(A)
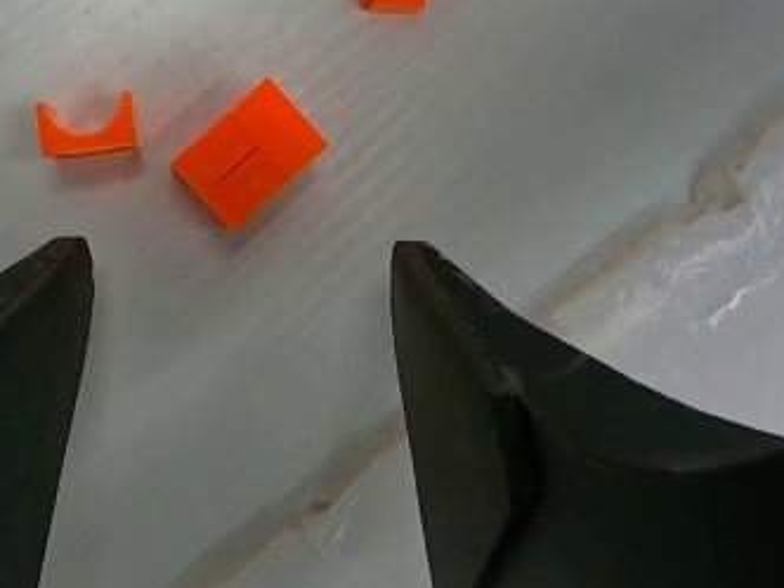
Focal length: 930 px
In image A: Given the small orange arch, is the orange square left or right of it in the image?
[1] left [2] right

2

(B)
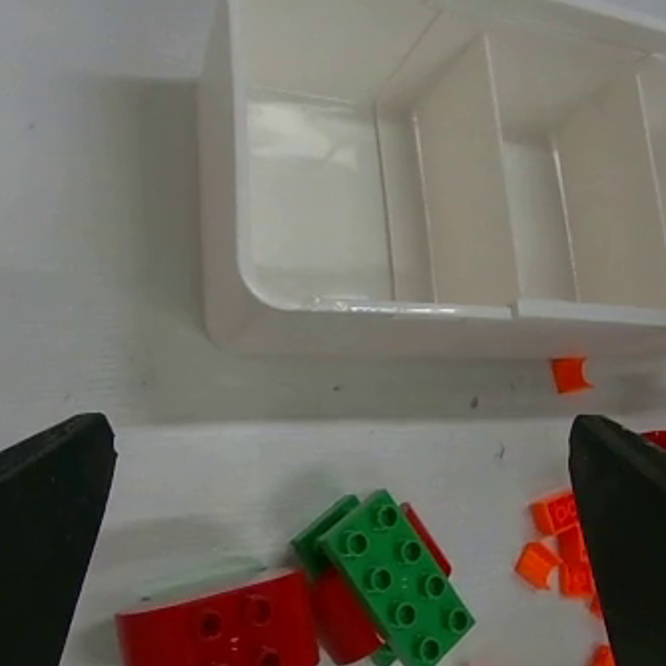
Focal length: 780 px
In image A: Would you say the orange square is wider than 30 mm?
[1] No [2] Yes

1

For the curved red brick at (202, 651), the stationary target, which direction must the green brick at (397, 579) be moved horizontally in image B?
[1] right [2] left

2

